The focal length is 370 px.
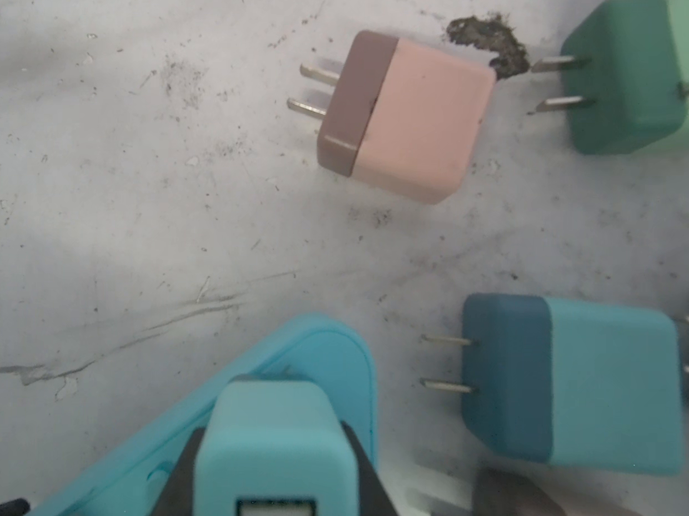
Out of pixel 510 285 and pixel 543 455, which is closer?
pixel 543 455

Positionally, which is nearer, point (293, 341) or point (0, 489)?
point (293, 341)

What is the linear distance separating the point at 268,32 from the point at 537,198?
0.12 meters

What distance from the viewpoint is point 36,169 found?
0.456ft

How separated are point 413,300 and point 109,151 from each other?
0.13 metres

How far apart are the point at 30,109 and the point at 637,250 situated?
242mm

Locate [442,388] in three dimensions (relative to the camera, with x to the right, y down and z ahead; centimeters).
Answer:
(3.1, 4.0, 13.8)

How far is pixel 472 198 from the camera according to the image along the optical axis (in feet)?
0.48

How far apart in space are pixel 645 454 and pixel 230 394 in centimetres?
10.8

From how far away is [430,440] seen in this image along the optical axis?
0.14 metres

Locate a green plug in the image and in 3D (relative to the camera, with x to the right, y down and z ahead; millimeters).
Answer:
[688,65], at (94, -51, 123)

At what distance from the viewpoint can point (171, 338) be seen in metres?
0.14

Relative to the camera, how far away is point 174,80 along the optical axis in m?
0.14

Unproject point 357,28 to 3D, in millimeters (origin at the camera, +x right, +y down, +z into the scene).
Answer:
(5, -87, 149)

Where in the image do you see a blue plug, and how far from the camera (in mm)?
(573, 382), 116 mm

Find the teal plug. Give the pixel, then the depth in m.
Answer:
[267,463], 0.058 m

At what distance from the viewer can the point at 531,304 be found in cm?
11.8

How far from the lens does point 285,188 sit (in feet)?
0.47

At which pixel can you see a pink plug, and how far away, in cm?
(412, 122), 12.0 cm

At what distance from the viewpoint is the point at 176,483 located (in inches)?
2.88
